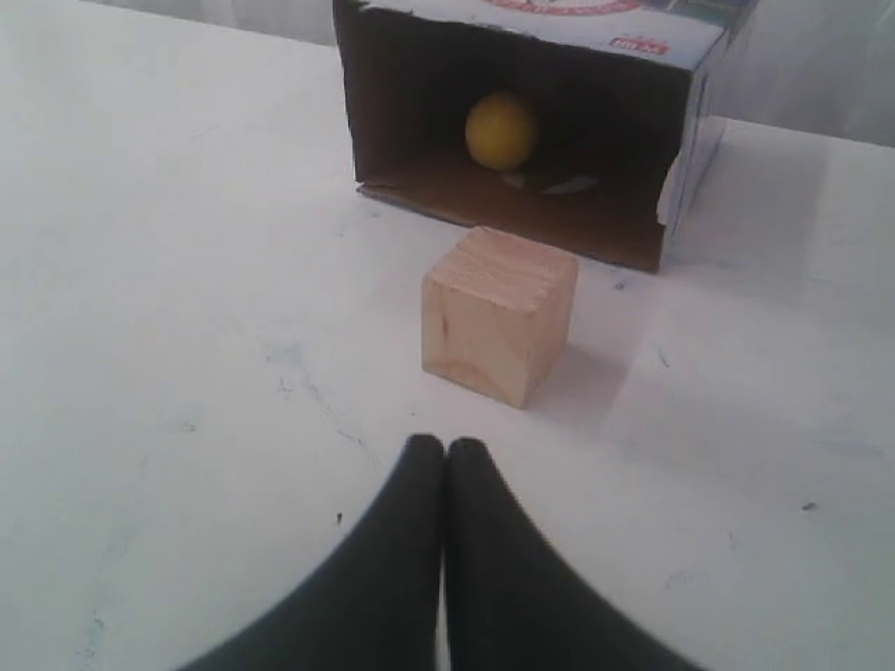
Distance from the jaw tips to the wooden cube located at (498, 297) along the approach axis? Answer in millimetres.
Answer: 200 millimetres.
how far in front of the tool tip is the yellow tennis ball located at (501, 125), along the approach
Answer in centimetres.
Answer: 43.2 centimetres.
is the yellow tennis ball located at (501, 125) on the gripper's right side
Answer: Yes.
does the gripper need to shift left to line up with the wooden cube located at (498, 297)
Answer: No.
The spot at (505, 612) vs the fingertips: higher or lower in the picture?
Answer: Lower.
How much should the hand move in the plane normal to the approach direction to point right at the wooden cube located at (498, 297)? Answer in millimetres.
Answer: Right 27 millimetres, then down 36 millimetres.
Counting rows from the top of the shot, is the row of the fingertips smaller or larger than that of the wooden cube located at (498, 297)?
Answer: Larger.
